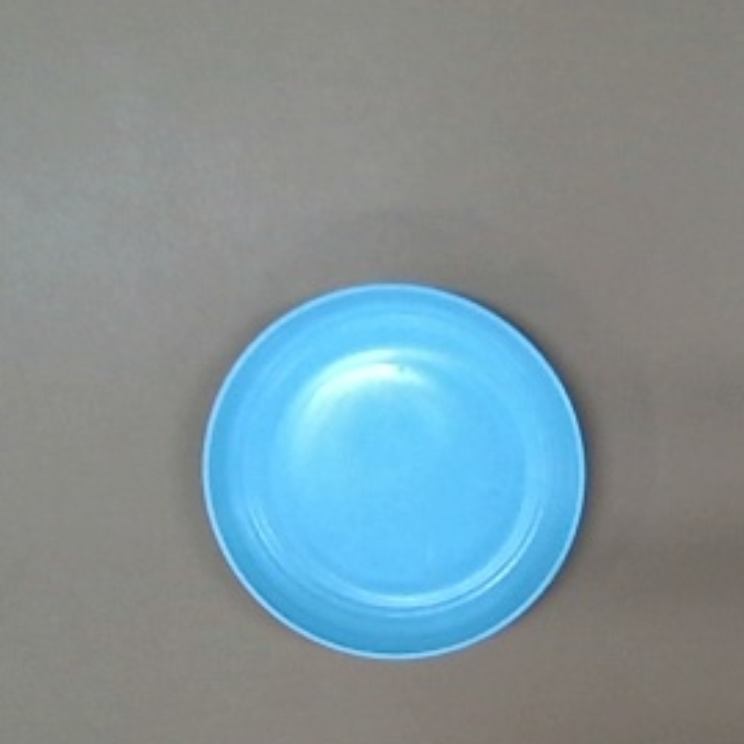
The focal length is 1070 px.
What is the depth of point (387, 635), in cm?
58.6
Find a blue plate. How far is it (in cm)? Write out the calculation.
Position in the image: (389, 445)
Edges: (205, 471), (582, 471)
Apparent size = 582 - 205 = 377 px
True size ≈ 19.9 cm
Depth = focal length × true size / apparent size = 1070 × 19.9 / 377 = 56.5 cm
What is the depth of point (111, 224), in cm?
55.9
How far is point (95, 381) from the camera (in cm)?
57.4
